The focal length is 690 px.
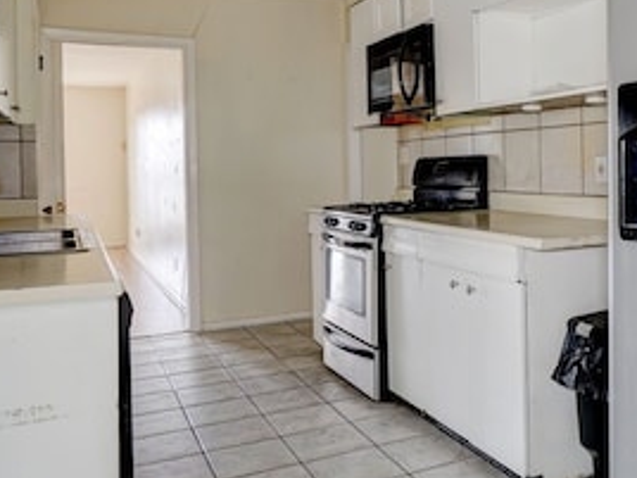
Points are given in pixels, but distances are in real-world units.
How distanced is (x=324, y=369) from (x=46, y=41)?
8.60 feet

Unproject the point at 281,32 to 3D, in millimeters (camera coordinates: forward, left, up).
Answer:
(4932, 240, 1478)

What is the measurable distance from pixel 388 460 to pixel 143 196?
628 cm

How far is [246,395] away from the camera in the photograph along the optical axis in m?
3.59

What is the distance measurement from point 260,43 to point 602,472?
12.0ft

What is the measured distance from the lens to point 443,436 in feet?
9.36

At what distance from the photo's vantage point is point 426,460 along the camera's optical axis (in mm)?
2656

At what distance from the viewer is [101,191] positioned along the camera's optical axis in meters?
10.1

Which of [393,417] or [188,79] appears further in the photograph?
[188,79]

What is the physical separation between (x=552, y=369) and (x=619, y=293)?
39.1 inches

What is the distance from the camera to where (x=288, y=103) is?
4995mm

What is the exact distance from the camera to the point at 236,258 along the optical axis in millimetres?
4993

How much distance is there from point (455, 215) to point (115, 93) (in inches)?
310

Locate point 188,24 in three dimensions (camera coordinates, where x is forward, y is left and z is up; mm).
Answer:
(4754, 829, 1440)

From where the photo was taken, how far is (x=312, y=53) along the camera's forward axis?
501 centimetres

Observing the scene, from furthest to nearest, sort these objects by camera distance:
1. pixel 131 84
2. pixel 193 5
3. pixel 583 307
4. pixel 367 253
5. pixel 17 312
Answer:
pixel 131 84, pixel 193 5, pixel 367 253, pixel 583 307, pixel 17 312

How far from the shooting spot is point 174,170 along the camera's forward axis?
19.8 ft

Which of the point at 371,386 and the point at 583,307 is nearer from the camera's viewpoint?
the point at 583,307

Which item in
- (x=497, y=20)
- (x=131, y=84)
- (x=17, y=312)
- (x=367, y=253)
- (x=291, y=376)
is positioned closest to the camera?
(x=17, y=312)

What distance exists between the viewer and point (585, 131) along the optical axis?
2.64 metres

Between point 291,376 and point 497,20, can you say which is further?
point 291,376

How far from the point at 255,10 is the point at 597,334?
363cm

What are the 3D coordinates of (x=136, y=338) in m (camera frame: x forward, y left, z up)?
(4.86, 1.11, -0.62)
